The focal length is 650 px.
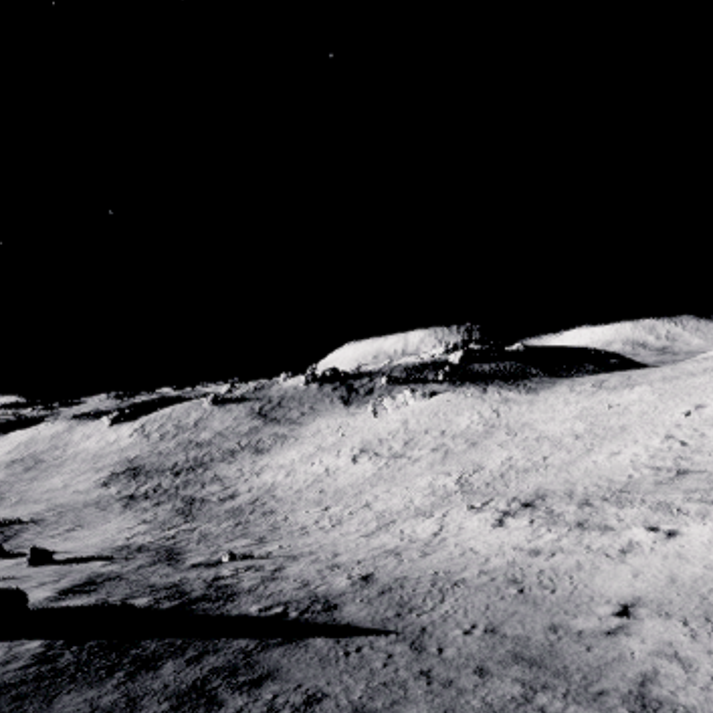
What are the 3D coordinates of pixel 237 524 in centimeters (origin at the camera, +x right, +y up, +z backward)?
(-825, -1170, -4261)

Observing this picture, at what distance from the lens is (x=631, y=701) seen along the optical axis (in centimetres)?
1048

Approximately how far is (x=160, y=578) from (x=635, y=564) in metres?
16.1

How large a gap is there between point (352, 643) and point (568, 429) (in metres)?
38.8

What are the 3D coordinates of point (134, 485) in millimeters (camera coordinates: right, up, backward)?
(-25287, -14841, -69490)

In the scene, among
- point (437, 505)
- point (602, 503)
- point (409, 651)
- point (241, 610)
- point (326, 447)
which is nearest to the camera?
point (409, 651)

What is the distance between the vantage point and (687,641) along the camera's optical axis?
42.5 ft

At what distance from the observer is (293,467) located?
217ft

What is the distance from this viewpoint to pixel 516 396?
2699 inches

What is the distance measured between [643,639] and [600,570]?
19.0ft

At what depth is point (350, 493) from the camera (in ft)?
157

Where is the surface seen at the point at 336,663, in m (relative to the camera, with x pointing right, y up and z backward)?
(-0.40, -6.34, -12.45)

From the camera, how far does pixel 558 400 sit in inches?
2453

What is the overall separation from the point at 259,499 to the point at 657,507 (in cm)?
3287

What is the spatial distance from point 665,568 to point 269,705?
12797 mm

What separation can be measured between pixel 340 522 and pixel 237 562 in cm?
1271

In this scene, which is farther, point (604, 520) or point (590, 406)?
point (590, 406)

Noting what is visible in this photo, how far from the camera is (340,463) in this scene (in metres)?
62.2

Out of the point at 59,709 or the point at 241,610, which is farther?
the point at 241,610

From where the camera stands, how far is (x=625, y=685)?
11.1 metres

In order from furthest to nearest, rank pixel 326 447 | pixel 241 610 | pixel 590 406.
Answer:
pixel 326 447 > pixel 590 406 > pixel 241 610

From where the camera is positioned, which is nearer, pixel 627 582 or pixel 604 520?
pixel 627 582

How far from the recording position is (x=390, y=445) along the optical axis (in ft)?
209
